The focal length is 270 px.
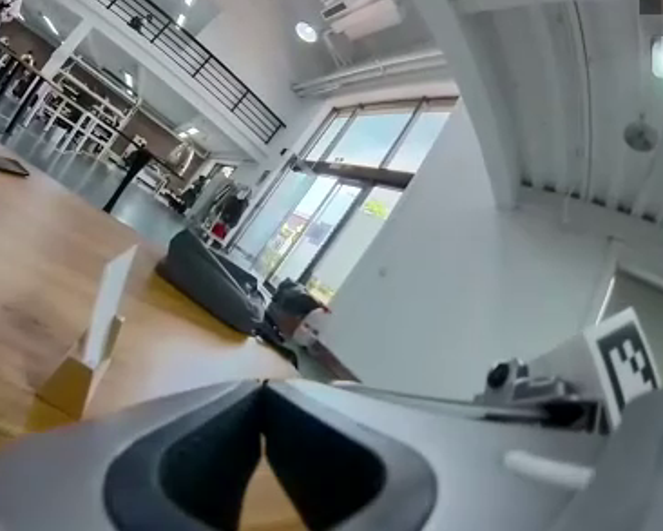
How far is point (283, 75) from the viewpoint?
17.879 ft

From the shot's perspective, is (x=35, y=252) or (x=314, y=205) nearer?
(x=35, y=252)

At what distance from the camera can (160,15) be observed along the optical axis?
3.508 metres

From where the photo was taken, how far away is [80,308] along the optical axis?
0.259 metres

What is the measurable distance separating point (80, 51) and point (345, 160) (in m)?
5.978

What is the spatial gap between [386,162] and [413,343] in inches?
115.19

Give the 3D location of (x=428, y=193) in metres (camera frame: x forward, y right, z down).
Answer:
(3.251, 1.172, -0.838)

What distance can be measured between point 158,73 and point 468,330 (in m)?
6.439

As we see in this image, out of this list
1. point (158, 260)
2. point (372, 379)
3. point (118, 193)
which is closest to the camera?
point (158, 260)

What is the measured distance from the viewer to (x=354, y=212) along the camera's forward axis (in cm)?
428.2

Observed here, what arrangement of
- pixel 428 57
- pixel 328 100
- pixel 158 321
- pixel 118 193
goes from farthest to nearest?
pixel 328 100 > pixel 428 57 > pixel 118 193 > pixel 158 321

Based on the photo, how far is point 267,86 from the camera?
5.412 m

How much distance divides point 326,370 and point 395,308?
93.5 cm

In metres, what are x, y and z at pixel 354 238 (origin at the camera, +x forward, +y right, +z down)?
(4.049, 0.334, -0.392)

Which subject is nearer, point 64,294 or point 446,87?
point 64,294

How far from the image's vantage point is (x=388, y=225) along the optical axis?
3.381 m

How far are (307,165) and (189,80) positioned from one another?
10.132ft

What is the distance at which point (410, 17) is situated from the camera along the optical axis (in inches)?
139.02

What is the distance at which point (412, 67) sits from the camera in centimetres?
412.9

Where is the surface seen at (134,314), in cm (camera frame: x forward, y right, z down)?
(35.6, -30.4, 8.5)

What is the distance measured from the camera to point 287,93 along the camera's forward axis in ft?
18.825

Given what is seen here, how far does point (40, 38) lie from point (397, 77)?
7029 mm

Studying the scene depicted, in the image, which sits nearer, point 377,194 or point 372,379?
point 372,379
